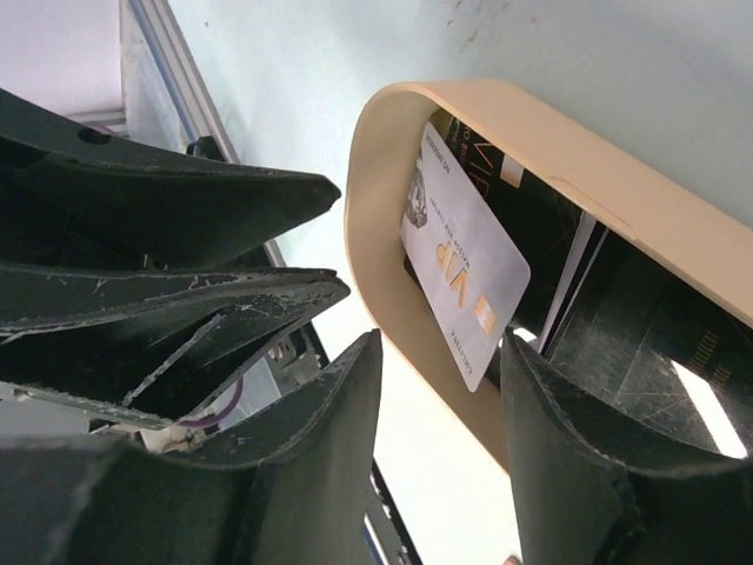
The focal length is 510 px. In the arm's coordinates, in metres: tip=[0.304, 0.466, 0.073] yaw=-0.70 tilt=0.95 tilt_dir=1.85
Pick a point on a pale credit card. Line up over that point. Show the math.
Pale credit card: at (471, 265)
Spot straight below the gripper: (482, 321)
Gap right in the image ≈ -0.012 m
Gap up in the image ≈ 0.014 m
Image right, in the arm's axes = (cos(yaw), sin(yaw)) = (cos(-0.70), sin(-0.70)) = (0.765, -0.644)
Image up, in the arm's axes = (-sin(yaw), cos(yaw)) = (0.644, 0.765)
Move = gap right · image right + gap up · image up = -0.012 · (0.765, -0.644) + 0.014 · (0.644, 0.765) = (0.000, 0.018) m
New position = tip + move = (0.304, 0.466) + (0.000, 0.018) = (0.304, 0.484) m
Distance to move = √(0.000² + 0.018²) = 0.018 m
Lined up before the move (within 0.02 m)? 0.018 < 0.02, so yes
